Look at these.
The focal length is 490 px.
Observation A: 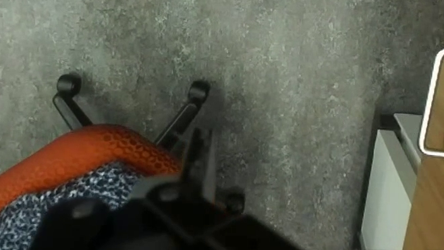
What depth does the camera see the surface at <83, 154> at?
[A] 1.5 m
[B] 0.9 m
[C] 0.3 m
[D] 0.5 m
B

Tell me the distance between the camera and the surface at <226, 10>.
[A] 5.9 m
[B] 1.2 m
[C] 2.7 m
B

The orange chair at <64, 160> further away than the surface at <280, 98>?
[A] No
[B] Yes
A

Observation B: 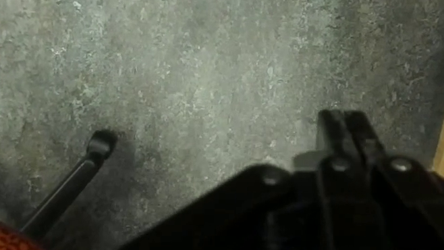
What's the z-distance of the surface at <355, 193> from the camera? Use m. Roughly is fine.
0.1 m.

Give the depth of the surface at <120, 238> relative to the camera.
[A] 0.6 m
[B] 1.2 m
B

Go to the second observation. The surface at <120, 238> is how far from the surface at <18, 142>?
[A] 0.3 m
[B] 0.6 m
A

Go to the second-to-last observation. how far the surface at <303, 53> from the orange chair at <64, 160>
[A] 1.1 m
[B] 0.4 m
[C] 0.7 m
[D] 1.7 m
C

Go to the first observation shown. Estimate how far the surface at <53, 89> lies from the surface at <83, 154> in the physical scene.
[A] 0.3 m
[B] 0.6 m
B

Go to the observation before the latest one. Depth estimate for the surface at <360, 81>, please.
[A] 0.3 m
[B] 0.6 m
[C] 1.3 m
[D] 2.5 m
C

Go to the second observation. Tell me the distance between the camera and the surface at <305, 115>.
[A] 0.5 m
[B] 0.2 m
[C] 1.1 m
C

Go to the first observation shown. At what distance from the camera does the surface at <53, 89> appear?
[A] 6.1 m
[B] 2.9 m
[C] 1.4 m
C

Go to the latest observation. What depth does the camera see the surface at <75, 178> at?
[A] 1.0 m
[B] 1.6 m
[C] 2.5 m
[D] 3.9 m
A

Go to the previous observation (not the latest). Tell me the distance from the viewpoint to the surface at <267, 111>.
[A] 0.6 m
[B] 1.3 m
B

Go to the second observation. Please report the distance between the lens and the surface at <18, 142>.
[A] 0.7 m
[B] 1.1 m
B

